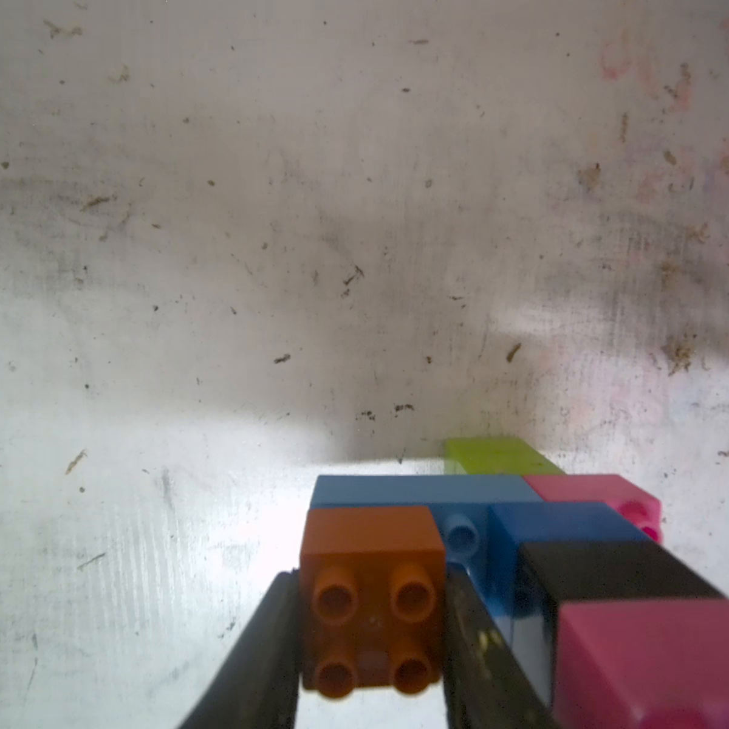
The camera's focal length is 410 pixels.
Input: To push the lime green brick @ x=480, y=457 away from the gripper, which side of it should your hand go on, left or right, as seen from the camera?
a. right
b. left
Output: b
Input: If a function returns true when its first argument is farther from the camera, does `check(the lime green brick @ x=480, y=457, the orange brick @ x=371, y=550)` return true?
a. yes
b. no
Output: a
